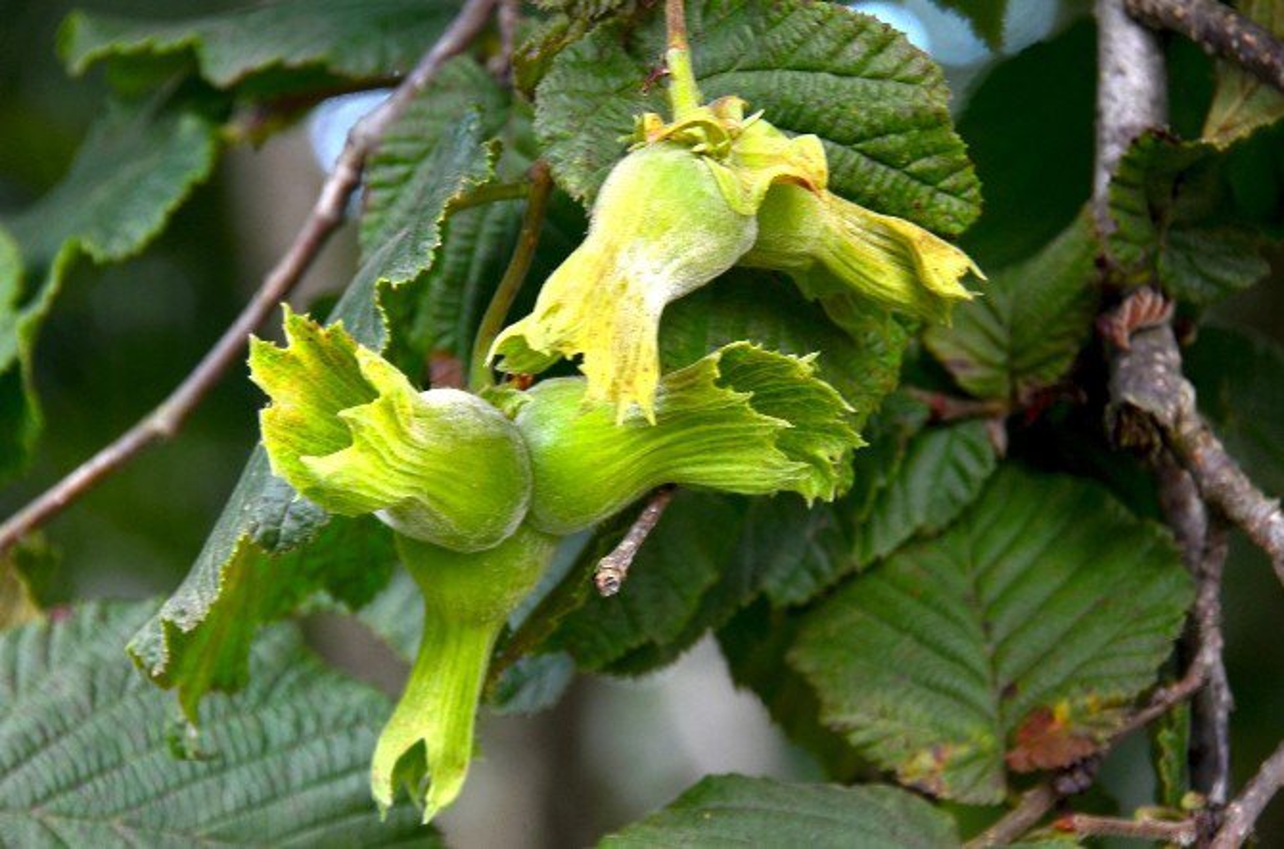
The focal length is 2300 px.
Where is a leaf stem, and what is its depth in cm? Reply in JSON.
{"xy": [510, 276], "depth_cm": 31.0}
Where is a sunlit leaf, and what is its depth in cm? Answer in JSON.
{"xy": [997, 637], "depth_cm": 37.3}
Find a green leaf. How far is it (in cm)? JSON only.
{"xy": [269, 503], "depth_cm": 29.6}
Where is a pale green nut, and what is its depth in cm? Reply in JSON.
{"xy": [687, 435], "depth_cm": 28.3}
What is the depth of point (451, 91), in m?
0.369
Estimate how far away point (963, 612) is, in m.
0.376
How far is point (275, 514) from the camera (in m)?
0.295
